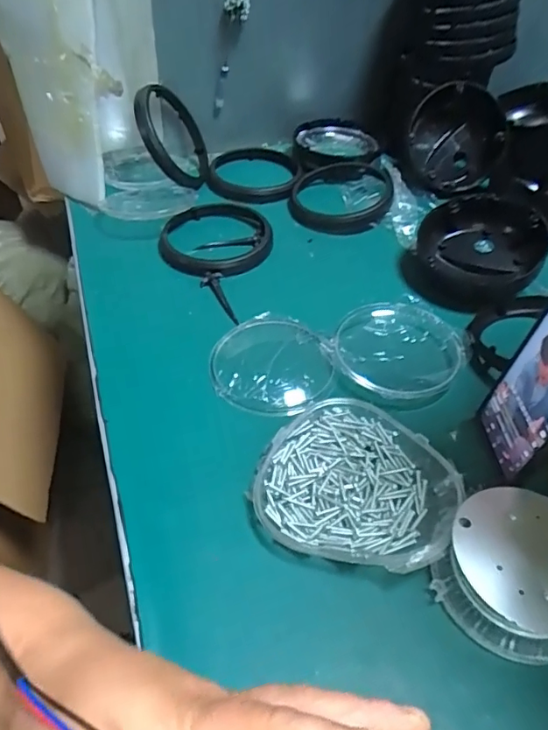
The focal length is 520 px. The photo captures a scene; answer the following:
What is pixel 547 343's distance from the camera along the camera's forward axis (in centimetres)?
37.9

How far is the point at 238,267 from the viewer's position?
61.0 cm

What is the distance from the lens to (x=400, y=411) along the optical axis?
0.475 metres

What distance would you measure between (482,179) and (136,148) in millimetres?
510

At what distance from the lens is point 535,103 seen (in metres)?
0.817

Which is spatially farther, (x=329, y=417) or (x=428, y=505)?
(x=329, y=417)

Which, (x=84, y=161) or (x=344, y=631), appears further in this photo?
(x=84, y=161)

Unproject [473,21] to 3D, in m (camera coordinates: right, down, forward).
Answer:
(0.263, -0.454, 0.692)

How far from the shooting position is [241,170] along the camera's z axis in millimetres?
817

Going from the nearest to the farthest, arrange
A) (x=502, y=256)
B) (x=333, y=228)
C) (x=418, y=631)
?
(x=418, y=631), (x=502, y=256), (x=333, y=228)

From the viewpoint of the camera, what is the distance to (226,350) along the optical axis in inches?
21.35

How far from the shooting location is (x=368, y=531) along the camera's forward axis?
38.3 centimetres

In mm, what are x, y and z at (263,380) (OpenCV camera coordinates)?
(-10, 14, 482)

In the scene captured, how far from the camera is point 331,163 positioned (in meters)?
0.767

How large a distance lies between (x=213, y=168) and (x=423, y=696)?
2.288 feet

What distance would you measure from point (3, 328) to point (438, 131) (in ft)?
2.730

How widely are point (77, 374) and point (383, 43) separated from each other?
2.571 feet

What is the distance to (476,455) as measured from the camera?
45.9cm

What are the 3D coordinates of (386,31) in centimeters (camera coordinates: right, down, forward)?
(17.2, -51.0, 79.9)

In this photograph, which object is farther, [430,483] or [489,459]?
[489,459]

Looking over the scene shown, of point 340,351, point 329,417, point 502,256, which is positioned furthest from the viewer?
point 502,256

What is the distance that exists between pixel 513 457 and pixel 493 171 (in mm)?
489

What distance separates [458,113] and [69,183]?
57.2cm
